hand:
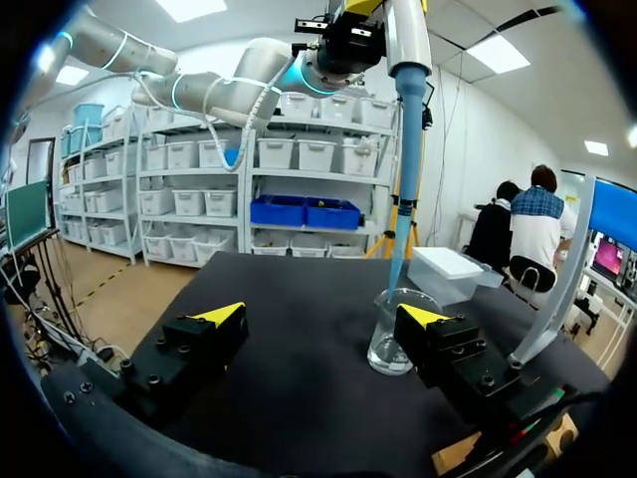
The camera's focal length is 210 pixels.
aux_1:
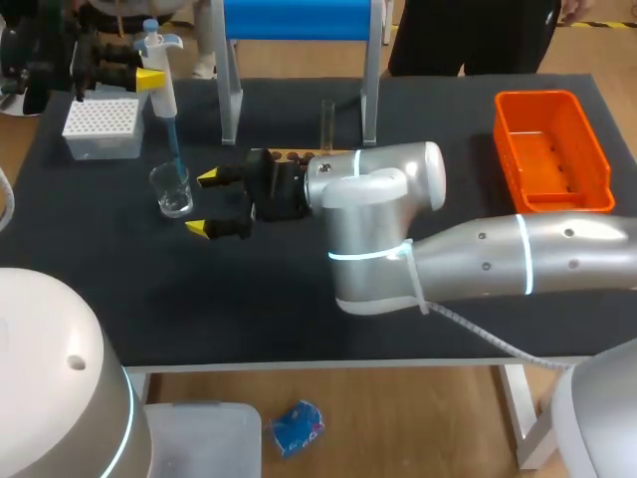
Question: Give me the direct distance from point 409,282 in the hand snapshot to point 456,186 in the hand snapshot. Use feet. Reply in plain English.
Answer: Point 456,186 in the hand snapshot lies at a distance from point 409,282 in the hand snapshot of about 8.1 ft.

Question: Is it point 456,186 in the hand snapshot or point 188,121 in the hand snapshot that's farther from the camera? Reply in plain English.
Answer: Checking point 456,186 in the hand snapshot against point 188,121 in the hand snapshot, the farther from the camera turns out to be point 456,186 in the hand snapshot.

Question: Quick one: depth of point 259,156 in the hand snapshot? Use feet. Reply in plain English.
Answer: The scene depth at point 259,156 in the hand snapshot is 4.9 ft.

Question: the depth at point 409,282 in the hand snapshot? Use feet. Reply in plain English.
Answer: Point 409,282 in the hand snapshot is at a depth of 1.3 ft.

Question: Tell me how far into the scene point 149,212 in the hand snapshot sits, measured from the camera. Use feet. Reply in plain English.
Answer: Point 149,212 in the hand snapshot appears at a camera distance of 4.9 ft.

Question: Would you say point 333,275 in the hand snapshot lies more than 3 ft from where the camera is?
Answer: No

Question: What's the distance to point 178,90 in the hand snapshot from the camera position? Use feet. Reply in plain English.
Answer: The distance between the lens and point 178,90 in the hand snapshot is 0.9 ft.

